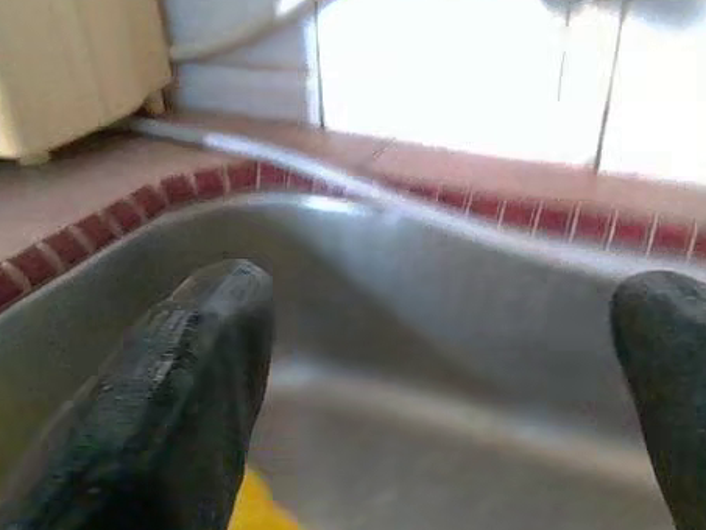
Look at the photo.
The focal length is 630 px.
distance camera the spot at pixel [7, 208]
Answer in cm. Somewhere near 35.0 cm.
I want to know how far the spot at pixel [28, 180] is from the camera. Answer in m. The depth is 0.380 m.
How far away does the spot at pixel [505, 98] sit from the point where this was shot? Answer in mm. About 382 mm from the camera.
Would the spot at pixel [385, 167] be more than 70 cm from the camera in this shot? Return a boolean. False
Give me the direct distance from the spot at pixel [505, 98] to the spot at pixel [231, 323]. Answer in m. 0.339 m or so.
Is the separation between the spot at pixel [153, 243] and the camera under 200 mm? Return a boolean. False
